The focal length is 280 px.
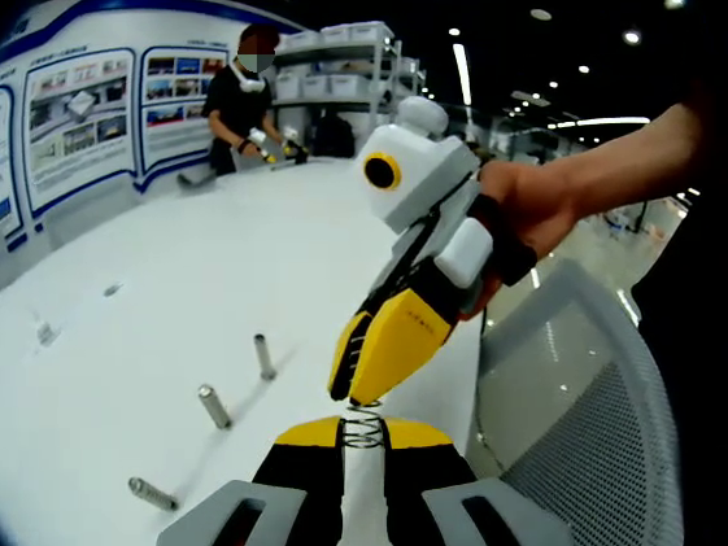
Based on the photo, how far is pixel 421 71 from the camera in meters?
2.919

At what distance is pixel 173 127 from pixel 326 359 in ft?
8.088

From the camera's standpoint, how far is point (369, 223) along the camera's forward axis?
0.680 meters

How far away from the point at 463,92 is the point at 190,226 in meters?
6.408

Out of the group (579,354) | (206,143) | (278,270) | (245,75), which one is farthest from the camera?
(206,143)

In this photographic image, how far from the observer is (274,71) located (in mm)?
2454

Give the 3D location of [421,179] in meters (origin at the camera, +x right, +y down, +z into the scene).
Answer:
(0.035, -0.058, 0.162)

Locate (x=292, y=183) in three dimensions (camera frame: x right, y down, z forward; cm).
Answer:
(-27.7, -35.5, 101.9)

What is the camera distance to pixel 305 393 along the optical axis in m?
0.255

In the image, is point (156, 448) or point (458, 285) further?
point (156, 448)

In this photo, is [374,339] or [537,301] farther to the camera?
[537,301]

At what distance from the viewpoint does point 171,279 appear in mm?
400

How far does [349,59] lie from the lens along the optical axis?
2.177m

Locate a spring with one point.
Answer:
[361, 429]

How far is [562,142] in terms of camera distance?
4.440m

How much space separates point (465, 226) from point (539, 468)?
225mm

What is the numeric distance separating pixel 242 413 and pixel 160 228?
2.076ft

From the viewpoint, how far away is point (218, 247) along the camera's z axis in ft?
1.688
